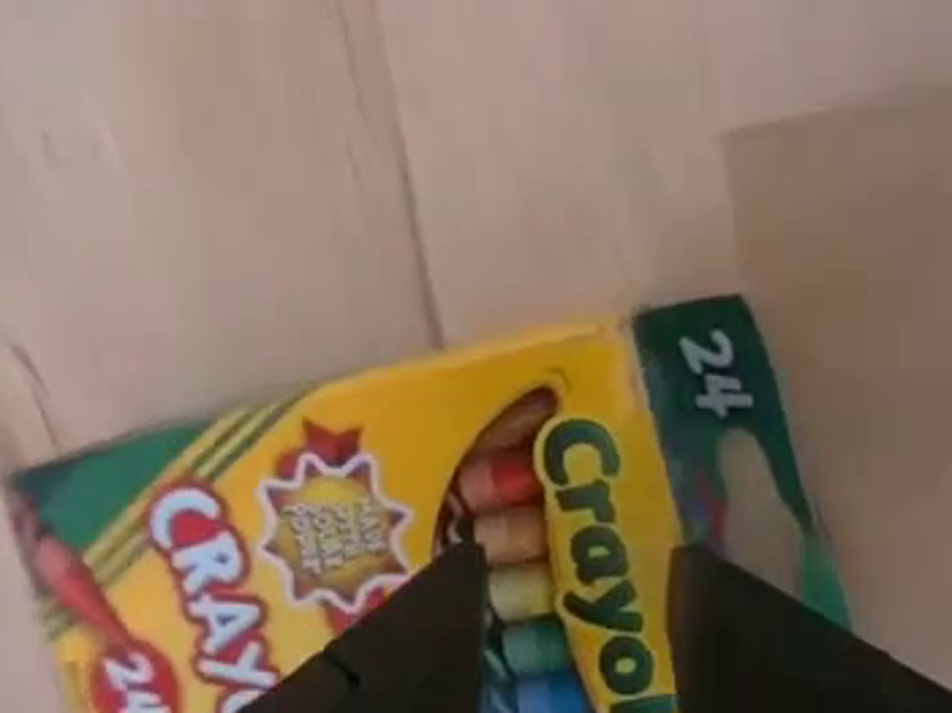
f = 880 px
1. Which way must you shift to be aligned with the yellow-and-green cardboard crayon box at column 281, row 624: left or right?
Left for the yellow-and-green cardboard crayon box at column 281, row 624.
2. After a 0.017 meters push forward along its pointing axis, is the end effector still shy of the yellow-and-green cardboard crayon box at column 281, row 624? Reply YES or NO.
NO
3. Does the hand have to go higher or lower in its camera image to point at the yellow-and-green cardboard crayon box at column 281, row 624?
Down from the camera's view.
